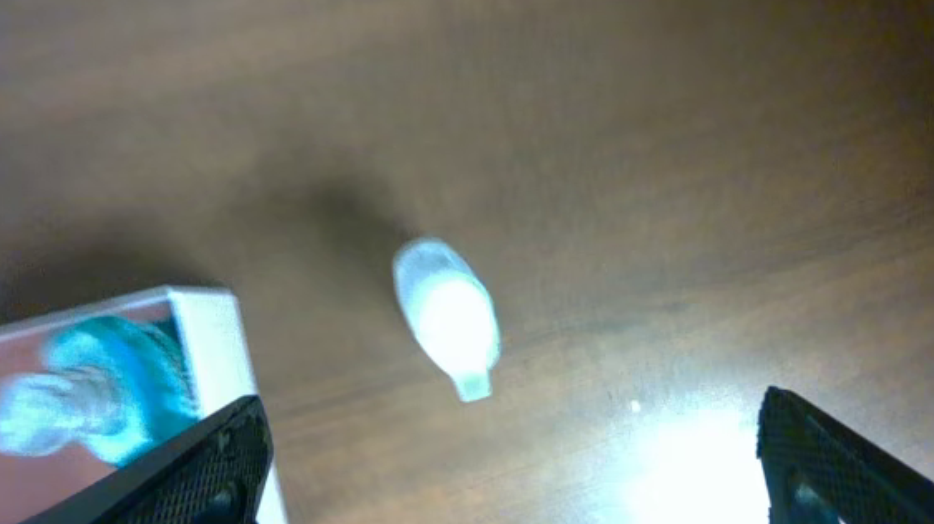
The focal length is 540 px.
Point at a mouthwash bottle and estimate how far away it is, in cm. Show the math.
Position in the image: (110, 397)
Opposite edges: (2, 452), (179, 347)
Apparent size = sqrt((179 - 2)**2 + (452 - 347)**2) = 206 px
Physical size ~ 9.5 cm
Depth = focal length * physical size / apparent size = 540 * 9.5 / 206 = 24.9 cm
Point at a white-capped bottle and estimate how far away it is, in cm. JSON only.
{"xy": [445, 302], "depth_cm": 24.8}
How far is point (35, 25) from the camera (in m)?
0.392
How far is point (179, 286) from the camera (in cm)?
38.1
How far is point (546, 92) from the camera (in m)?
0.436
